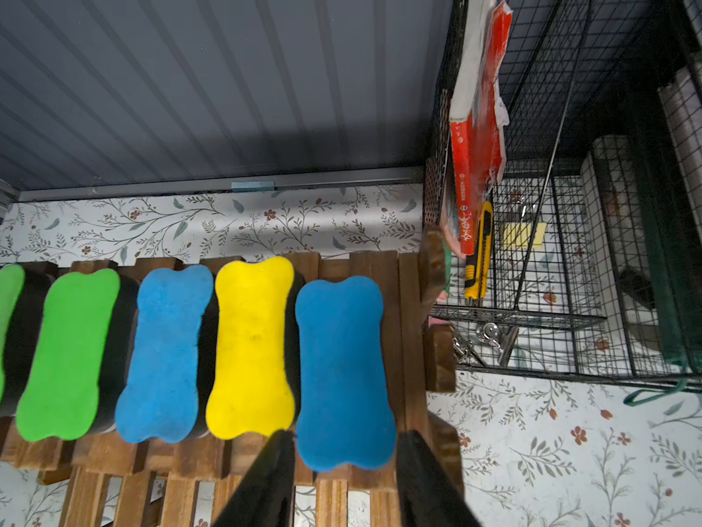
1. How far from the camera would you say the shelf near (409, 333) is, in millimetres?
It's roughly 148 mm from the lens.
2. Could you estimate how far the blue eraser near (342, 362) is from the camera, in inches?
It's 5.0 in away.
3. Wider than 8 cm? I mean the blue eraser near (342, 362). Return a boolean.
False
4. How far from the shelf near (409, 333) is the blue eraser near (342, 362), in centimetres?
About 3.9 cm.
